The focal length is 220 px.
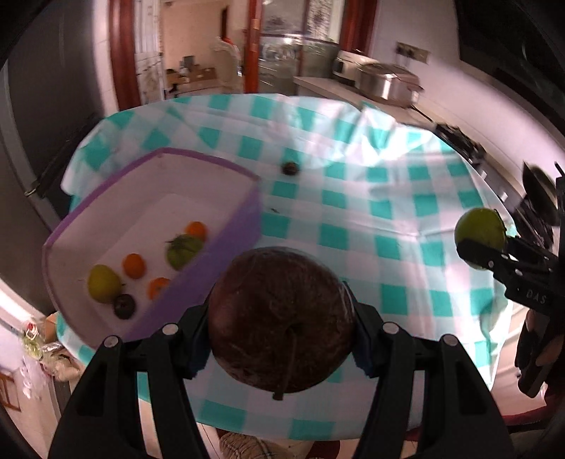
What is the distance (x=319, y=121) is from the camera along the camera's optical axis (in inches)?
19.46

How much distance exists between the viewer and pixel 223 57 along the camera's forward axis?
1628 mm

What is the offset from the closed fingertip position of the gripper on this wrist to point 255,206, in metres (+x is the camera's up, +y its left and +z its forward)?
(0.071, 0.037, 0.178)

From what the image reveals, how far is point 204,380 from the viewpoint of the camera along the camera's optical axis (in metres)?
0.22

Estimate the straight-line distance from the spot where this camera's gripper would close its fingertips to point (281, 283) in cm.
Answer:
5.1

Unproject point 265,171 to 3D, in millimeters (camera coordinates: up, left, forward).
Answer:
(150, 42, 520)

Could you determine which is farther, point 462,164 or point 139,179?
point 462,164

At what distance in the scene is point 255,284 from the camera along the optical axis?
8.0 cm

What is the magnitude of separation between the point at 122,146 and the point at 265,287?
0.45 m

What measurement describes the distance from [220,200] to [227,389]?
12.47 inches

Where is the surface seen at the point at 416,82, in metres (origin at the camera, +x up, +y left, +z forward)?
(0.760, -0.684, 0.747)

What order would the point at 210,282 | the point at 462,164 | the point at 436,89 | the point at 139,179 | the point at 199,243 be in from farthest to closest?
the point at 436,89 → the point at 462,164 → the point at 139,179 → the point at 199,243 → the point at 210,282

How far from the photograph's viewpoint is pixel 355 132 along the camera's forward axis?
0.50 metres

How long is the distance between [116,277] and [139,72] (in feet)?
5.44

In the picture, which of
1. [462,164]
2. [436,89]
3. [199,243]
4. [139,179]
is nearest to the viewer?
[199,243]

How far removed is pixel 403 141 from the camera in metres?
0.48

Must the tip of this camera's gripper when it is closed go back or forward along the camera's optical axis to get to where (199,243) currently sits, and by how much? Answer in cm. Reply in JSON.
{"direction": "forward", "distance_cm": 17.7}

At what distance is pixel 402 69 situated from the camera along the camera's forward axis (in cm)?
75.4

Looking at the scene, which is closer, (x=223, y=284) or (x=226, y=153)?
(x=223, y=284)

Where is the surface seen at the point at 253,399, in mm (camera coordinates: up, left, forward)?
(-210, 36, 213)

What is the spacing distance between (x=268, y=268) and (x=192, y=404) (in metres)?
0.26

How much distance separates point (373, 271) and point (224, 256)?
0.25 meters

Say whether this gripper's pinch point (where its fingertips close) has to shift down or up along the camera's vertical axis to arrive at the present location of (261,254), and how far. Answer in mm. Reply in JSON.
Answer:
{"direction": "up", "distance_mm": 25}

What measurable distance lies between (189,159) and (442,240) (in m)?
0.54

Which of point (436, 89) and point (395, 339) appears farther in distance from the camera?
point (436, 89)

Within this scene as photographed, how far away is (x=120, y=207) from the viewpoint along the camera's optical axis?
33.5 cm

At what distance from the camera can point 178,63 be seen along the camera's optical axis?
3392 mm
